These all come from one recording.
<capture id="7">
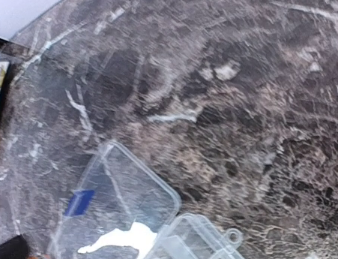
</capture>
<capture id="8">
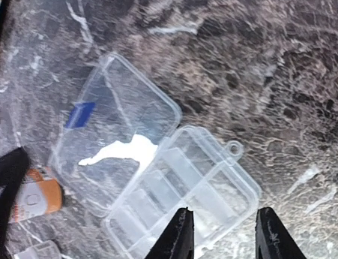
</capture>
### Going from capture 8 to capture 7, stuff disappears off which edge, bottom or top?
Bottom

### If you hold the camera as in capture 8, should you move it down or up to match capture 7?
Up

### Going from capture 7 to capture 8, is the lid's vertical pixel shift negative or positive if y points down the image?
Negative

